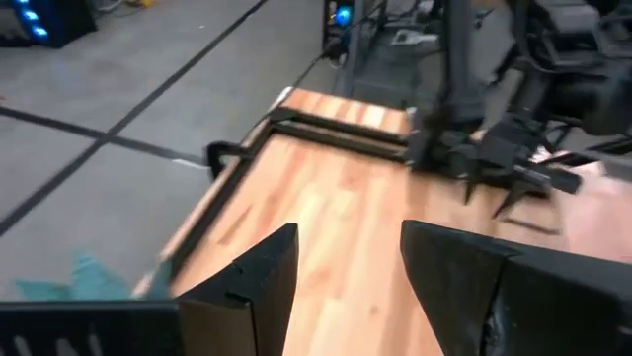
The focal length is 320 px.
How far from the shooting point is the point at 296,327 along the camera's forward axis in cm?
45.4

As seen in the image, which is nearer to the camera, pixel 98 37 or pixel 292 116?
pixel 292 116

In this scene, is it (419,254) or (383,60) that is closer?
(419,254)

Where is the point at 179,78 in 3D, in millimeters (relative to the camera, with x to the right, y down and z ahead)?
(-1097, -802, 2494)

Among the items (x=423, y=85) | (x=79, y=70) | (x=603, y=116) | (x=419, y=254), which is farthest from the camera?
(x=79, y=70)

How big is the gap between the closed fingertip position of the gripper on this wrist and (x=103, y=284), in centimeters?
27.6

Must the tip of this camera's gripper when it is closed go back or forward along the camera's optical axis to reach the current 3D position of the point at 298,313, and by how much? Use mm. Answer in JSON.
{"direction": "forward", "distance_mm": 357}

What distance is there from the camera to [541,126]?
1.345 feet

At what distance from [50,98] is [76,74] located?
0.333 metres

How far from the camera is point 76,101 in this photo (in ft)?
7.267

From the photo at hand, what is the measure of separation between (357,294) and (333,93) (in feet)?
7.079

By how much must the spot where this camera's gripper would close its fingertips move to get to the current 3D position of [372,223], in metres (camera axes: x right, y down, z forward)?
(0.087, 0.059, 0.473)

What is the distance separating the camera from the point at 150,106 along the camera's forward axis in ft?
7.301

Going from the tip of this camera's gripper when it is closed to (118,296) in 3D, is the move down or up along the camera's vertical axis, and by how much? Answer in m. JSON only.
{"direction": "down", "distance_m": 0.087}

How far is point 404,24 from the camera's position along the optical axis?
280.0 centimetres

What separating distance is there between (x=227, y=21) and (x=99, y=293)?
355.5 cm

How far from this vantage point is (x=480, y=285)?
0.203 feet

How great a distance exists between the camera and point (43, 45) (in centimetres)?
272.0

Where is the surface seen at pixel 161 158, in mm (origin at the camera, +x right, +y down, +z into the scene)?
(-931, -132, 1880)

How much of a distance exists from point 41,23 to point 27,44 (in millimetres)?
301

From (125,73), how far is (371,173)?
8.480 feet

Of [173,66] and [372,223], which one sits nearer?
[372,223]

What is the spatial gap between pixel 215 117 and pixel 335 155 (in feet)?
5.584

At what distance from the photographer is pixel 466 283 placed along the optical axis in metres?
0.066

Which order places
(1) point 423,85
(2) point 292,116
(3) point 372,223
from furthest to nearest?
1. (1) point 423,85
2. (2) point 292,116
3. (3) point 372,223

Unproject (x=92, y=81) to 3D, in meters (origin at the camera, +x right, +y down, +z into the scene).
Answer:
(-1.714, -0.750, 2.391)

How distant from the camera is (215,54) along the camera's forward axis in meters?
2.794
